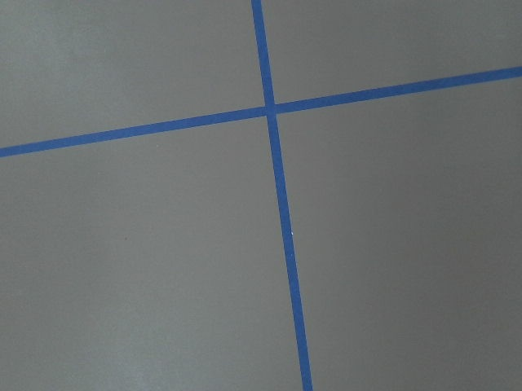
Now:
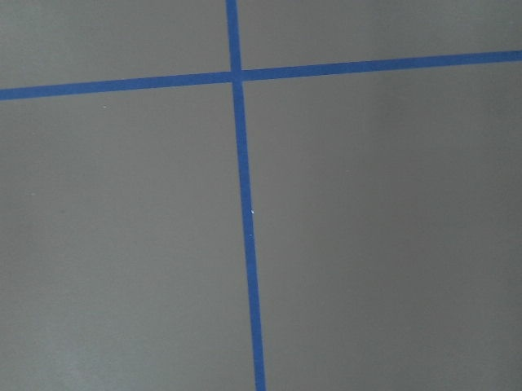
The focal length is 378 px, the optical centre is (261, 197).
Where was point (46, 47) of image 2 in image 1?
[106, 99]
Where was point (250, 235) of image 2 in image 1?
[291, 255]
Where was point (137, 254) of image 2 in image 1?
[190, 275]
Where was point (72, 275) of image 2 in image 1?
[136, 295]
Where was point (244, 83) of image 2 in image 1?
[277, 116]
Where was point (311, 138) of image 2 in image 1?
[344, 162]
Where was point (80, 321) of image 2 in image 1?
[143, 336]
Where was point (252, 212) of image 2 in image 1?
[292, 233]
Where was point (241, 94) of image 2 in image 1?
[276, 126]
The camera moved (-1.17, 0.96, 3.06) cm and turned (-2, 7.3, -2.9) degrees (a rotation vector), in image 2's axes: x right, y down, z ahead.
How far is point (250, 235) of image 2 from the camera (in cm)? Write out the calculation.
Match in image 1: (291, 255)
Lens distortion: small
Corrected for the turn = (291, 255) rotated by (2, -7.3, 2.9) degrees = (240, 242)
Parallax in x = 240 - 250 = -10 px
Pixels from centre = 240 - 261 = -21 px
Depth = (focal length * move right - pixels from centre * move ahead) / parallax = (378 * (-1.17) - (-21) * 3.06) / (-10) = (-442.26 - (-64.26)) / (-10) = -378 / (-10) = 37.8 cm
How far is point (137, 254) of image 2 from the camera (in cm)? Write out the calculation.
Match in image 1: (190, 275)
Lens distortion: small
Corrected for the turn = (190, 275) rotated by (2, -7.3, 2.9) degrees = (136, 259)
Parallax in y = 259 - 254 = 5 px, too small to triangulate
Depth ~ 36.7 cm
